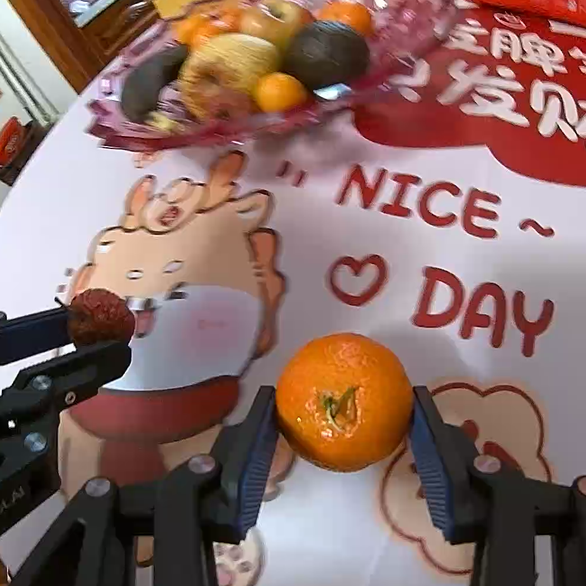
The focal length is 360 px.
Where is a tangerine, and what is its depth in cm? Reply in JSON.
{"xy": [343, 391], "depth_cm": 10.0}
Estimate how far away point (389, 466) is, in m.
0.148
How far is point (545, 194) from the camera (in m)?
0.184
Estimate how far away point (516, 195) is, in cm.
18.7
